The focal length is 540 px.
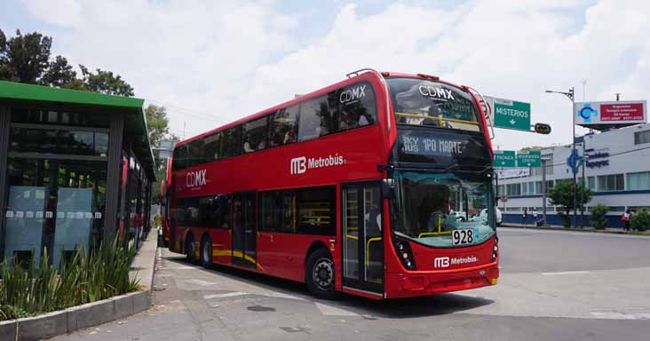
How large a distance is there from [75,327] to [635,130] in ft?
165

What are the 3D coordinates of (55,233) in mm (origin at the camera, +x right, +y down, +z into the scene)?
(-5809, 1369, 11555)

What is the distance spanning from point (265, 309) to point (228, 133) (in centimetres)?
690

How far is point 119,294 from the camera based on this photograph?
8570mm

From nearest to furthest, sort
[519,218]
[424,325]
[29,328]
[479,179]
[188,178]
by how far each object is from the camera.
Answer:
[29,328]
[424,325]
[479,179]
[188,178]
[519,218]

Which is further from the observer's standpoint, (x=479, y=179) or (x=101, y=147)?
(x=101, y=147)

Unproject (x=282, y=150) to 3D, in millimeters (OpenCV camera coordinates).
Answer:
(-946, -448, 12023)

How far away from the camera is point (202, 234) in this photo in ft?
55.0

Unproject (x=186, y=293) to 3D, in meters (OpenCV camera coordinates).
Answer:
(-2.88, 2.55, 11.12)

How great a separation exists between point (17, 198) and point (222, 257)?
557cm

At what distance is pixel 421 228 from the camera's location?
8.95 m

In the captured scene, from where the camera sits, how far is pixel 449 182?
371 inches

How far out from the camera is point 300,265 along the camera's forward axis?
11.2 meters

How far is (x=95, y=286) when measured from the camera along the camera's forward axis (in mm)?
8070

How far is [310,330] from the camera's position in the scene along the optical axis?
25.1ft

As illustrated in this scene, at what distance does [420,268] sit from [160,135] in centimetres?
4815

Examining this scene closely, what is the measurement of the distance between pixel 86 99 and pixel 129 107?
840 mm

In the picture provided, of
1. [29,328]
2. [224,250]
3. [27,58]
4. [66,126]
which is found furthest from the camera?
[27,58]

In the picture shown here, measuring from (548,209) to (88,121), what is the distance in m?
56.0

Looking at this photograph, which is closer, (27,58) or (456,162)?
(456,162)

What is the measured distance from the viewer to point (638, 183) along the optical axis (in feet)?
150

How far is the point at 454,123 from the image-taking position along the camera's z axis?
9.79 metres
